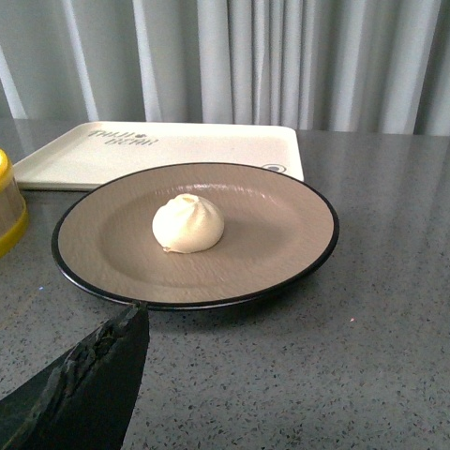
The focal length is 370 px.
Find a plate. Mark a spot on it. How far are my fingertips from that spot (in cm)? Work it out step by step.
Where the fingertips would meet: pixel (291, 313), depth ≈ 10.0 cm
Plate: pixel (281, 225), depth ≈ 33.1 cm
Ahead = object depth - fingertip depth = 33.1 - 10.0 = 23.1 cm
Right of the fingertips ≈ 1.0 cm
Down from the fingertips ≈ -2.6 cm
Distance = sqrt(ahead^2 + right^2 + down^2) = sqrt(23.1^2 + 1.0^2 + (-2.6)^2) = 23.3 cm
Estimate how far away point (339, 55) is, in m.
0.655
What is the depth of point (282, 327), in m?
0.263
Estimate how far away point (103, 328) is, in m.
0.086
